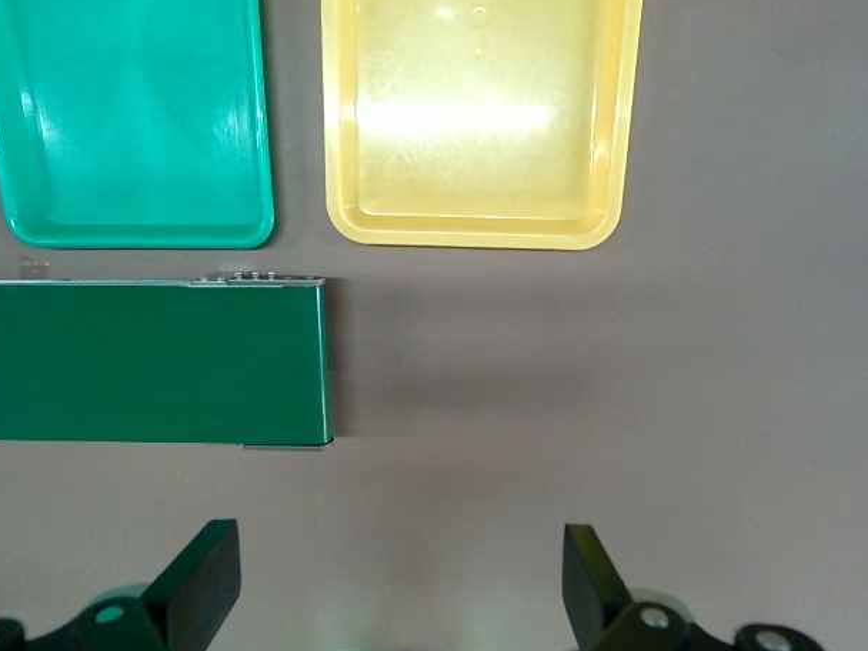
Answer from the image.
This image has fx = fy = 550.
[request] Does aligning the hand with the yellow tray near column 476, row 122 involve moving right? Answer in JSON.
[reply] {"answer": true}
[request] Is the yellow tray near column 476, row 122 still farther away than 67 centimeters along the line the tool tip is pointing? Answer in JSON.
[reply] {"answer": false}
